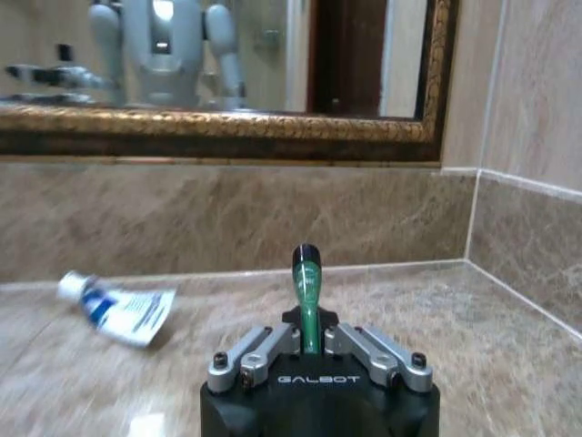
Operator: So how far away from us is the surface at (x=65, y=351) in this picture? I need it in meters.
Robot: It's about 0.298 meters away.
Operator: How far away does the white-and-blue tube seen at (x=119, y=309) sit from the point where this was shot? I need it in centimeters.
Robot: Close to 33.8 centimeters.
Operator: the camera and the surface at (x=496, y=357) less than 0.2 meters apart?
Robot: nope
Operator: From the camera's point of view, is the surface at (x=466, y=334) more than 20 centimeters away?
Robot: yep
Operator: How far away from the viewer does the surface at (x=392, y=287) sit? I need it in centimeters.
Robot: 43.6 centimeters.
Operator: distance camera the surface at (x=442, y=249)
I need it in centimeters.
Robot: Roughly 51.3 centimeters from the viewpoint.
